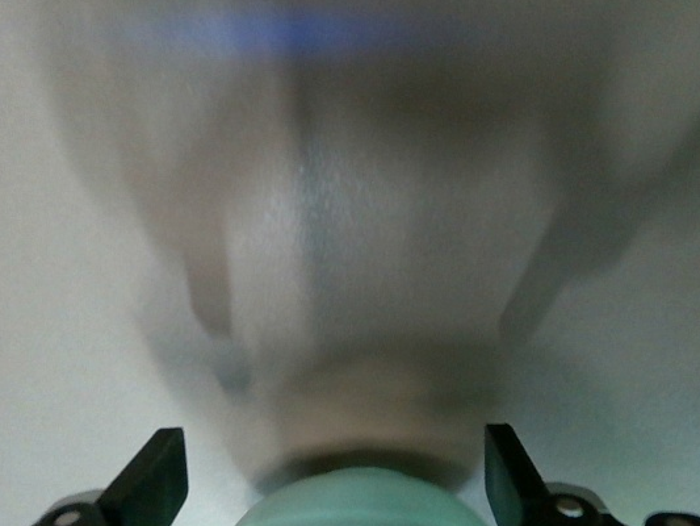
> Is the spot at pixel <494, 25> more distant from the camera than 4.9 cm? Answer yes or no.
yes
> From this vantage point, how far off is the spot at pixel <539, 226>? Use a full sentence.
The distance from the camera to the spot at pixel <539, 226> is 12.7 cm.
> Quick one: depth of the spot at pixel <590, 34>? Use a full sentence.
The scene depth at the spot at pixel <590, 34> is 9.6 cm.
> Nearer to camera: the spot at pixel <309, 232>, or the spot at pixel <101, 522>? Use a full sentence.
Depth-wise, of the spot at pixel <309, 232> and the spot at pixel <101, 522>, the nearer is the spot at pixel <101, 522>.
